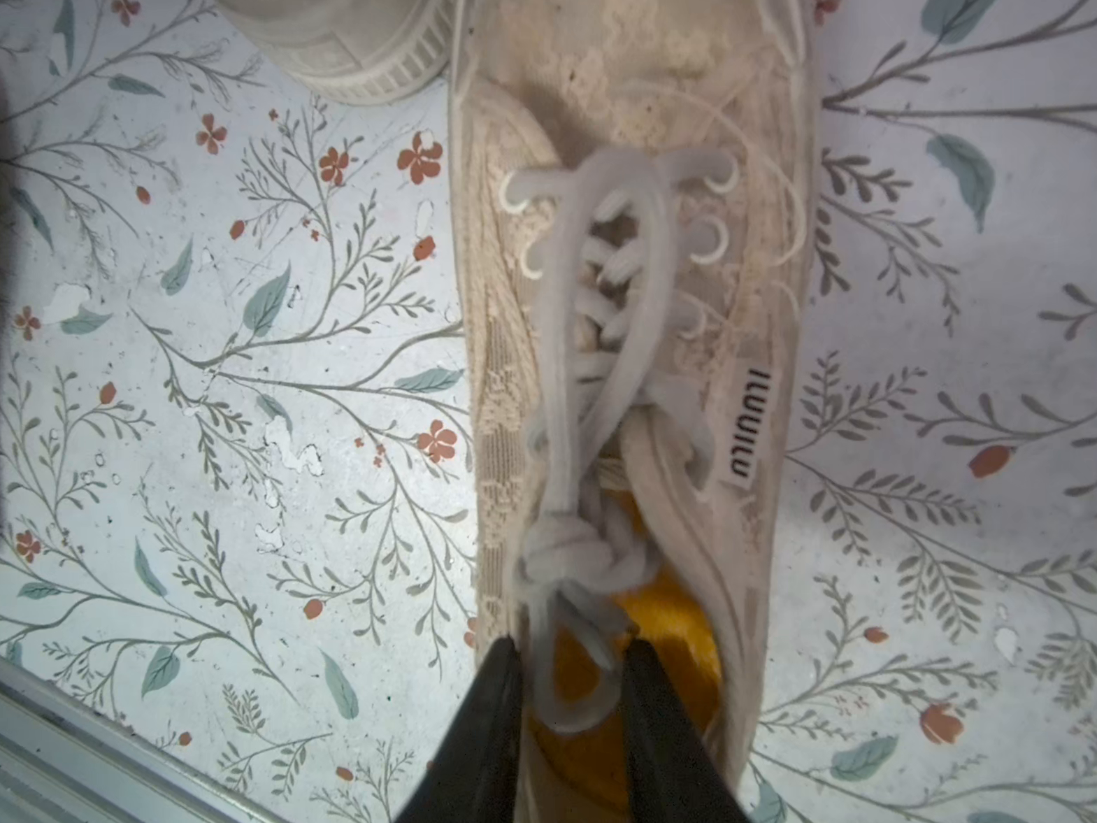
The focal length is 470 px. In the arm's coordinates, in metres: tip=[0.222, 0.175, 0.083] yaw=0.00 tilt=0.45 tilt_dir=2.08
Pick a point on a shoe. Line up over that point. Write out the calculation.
Shoe: at (635, 108)
Where the gripper would land: (574, 669)
Offset right in the picture ≈ 0.008 m
Offset up in the picture ≈ 0.113 m
Picture right, in the arm's axes = (cos(yaw), sin(yaw)) = (cos(0.00), sin(0.00)) = (1.000, 0.000)
Picture up, in the arm's axes = (-sin(yaw), cos(yaw)) = (0.000, 1.000)
Move = offset right · picture right + offset up · picture up = 0.008 · (1.000, 0.000) + 0.113 · (0.000, 1.000) = (0.008, 0.113) m
Target = tip + move = (0.222, 0.175) + (0.008, 0.113) = (0.230, 0.288) m
Distance to move = √(0.008² + 0.113²) = 0.113 m
Lined up already (within 0.02 m)? 0.113 ≥ 0.02, so no
